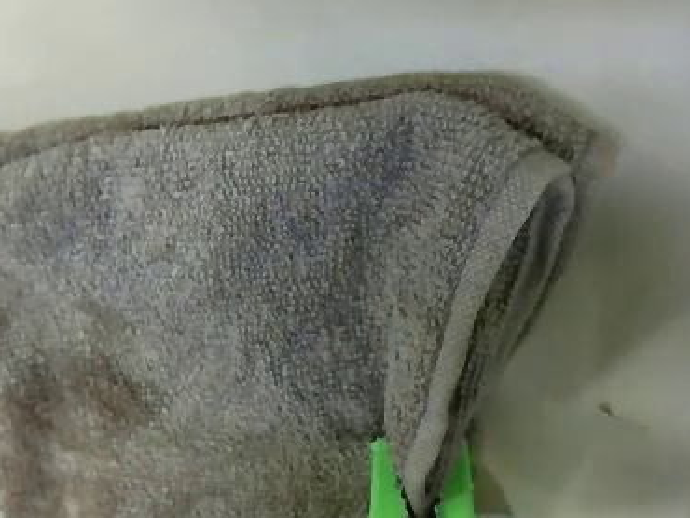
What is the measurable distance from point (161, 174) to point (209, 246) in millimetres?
19

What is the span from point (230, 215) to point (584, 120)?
0.244 ft

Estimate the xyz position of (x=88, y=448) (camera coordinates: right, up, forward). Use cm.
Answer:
(-6.7, -5.0, 16.6)

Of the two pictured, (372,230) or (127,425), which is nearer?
(372,230)

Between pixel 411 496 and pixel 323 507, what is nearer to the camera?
pixel 411 496

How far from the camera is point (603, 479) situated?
148 mm

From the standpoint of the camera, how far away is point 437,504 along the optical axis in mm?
124

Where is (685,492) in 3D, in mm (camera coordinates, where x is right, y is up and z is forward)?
(83, -55, 144)

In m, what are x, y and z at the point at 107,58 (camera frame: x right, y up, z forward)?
(-0.055, 0.048, 0.149)

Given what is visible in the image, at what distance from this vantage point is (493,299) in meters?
0.12

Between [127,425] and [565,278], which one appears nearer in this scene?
[565,278]

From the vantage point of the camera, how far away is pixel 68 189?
146 millimetres

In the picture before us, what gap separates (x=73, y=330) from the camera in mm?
157

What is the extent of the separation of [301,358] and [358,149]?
4.7cm

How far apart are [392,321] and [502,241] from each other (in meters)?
0.03

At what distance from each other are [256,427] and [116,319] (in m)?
0.04

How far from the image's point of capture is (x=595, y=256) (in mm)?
136

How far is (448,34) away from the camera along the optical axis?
13.1cm

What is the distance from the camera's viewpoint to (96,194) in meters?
0.14

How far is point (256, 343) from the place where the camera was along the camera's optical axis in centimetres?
14.6

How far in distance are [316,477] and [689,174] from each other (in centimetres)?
10.5
